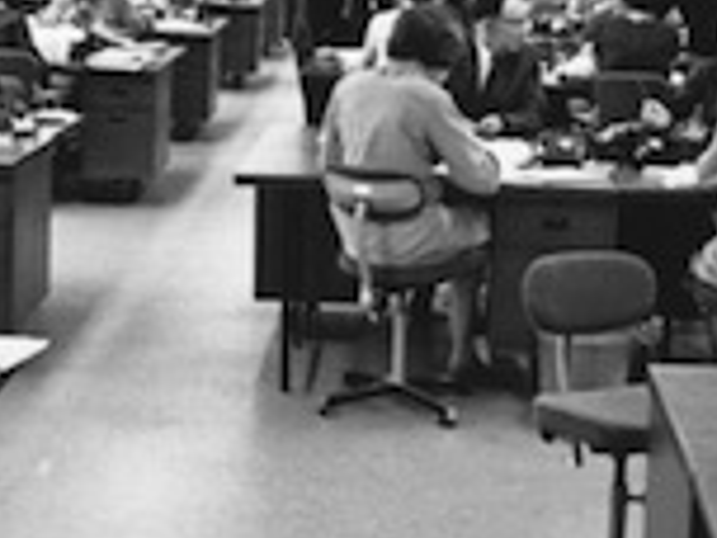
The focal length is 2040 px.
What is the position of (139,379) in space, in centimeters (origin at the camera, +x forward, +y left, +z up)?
(689, 74, -38)

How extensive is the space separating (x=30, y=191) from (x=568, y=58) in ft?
15.4

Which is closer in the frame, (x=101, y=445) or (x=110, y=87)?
(x=101, y=445)

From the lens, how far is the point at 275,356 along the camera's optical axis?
7.31m

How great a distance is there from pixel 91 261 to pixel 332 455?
311cm

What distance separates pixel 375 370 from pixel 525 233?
842mm

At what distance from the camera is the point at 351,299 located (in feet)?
24.1

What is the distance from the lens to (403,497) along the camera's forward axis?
5666 mm

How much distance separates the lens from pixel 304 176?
22.2ft

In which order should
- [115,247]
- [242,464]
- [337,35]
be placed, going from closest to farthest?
[242,464] < [115,247] < [337,35]

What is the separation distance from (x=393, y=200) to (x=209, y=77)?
7.56 metres

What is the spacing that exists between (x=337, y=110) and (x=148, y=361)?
1.31m

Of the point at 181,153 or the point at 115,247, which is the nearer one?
the point at 115,247

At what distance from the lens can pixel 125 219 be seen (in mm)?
10036

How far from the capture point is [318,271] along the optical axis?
7.12 m

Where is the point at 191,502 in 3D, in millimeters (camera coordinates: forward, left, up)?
(5538, 455, -636)

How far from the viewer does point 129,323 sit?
306 inches

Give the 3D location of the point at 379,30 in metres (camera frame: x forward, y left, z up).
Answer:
(6.57, -0.07, 0.76)

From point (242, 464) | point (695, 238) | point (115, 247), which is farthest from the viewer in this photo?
point (115, 247)

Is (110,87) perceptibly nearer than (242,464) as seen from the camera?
No

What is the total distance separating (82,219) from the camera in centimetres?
999

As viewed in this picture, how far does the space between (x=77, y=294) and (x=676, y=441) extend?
201 inches

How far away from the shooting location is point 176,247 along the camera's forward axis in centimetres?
933
